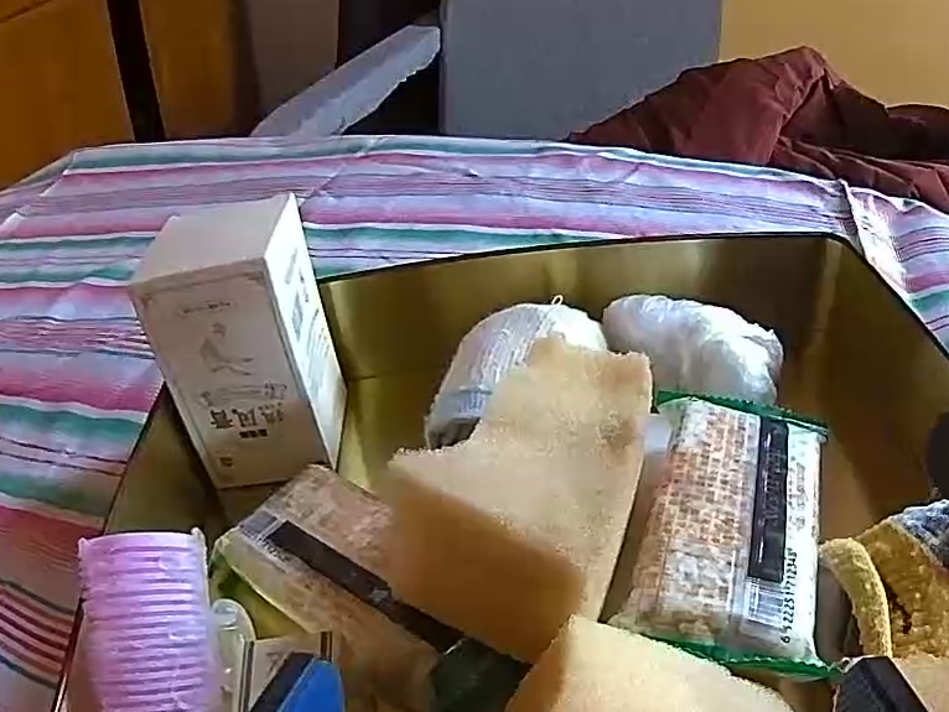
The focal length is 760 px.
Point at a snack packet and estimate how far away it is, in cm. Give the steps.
Pixel: (735, 536)
Endpoints: (647, 514), (818, 544)
Size in pixels = sqrt((818 - 647)^2 + (544 - 514)^2) = 174 px
Real size ≈ 4.9 cm
Depth = focal length * real size / size in pixels = 760 * 4.9 / 174 = 21.4 cm
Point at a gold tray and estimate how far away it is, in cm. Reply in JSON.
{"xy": [877, 320], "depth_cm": 28.5}
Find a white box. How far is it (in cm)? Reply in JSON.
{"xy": [245, 344], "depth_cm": 23.1}
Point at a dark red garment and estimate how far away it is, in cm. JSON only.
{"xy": [902, 146], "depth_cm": 56.5}
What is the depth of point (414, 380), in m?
0.32
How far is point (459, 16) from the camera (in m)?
0.91
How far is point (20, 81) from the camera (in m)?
0.70
